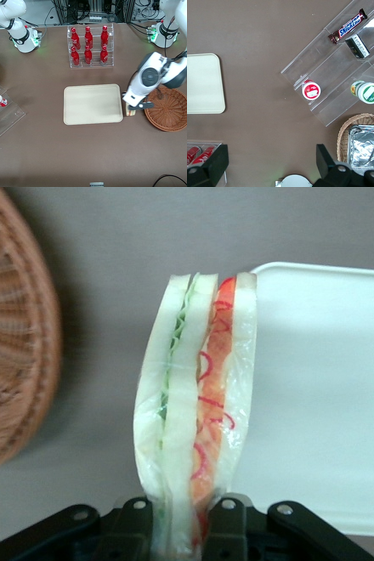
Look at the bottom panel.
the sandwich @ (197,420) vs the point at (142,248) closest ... The sandwich @ (197,420).
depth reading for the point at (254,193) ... 10.1 in.
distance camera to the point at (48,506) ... 14.5 in.
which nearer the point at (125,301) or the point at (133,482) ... The point at (125,301).
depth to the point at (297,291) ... 10.8 in.
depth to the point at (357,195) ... 9.8 in.
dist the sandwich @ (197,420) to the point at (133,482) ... 9.9 in.
